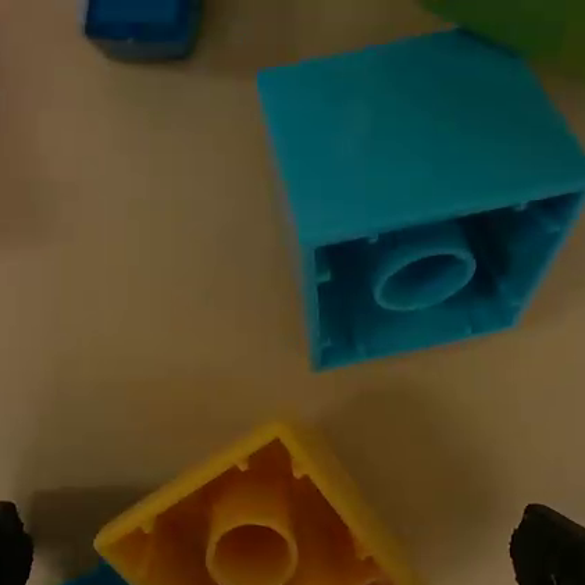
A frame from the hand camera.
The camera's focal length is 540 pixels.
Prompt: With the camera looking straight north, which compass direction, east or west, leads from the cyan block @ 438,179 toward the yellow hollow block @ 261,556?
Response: West.

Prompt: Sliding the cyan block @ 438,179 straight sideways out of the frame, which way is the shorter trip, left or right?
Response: Right.

